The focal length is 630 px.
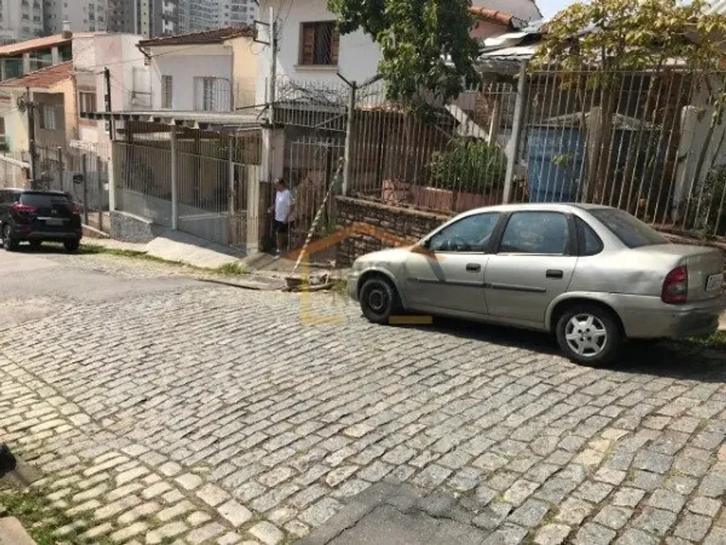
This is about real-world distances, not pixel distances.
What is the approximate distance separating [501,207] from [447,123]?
476 centimetres

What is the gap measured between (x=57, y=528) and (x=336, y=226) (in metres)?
8.70

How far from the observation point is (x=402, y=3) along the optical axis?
10.6m

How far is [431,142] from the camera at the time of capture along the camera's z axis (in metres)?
10.7

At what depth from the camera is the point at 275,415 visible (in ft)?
16.4

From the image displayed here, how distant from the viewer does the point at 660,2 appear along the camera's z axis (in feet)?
26.3

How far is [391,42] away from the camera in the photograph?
10.9 meters

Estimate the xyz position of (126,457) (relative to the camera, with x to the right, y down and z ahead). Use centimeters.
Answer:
(-175, 137, 467)

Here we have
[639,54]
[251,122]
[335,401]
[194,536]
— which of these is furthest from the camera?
[251,122]

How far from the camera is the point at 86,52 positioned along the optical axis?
29.5 m

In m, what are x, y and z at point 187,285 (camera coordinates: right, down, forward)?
(-3.11, 0.22, 11.17)

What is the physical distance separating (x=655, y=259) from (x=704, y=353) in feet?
5.12

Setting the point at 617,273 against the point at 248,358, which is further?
the point at 248,358

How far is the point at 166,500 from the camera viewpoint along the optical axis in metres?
4.02

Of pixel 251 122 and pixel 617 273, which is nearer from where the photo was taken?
pixel 617 273

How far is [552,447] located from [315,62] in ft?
55.2

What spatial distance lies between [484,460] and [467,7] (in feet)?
28.9

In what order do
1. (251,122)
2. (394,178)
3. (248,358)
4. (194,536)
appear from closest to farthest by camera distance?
(194,536) < (248,358) < (394,178) < (251,122)

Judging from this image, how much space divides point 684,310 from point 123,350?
5.68 m

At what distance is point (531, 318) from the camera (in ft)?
20.0

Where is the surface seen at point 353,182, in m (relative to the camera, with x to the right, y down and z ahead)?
(-0.18, -1.71, 11.95)

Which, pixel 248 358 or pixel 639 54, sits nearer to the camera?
pixel 248 358

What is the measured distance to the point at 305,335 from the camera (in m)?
7.20
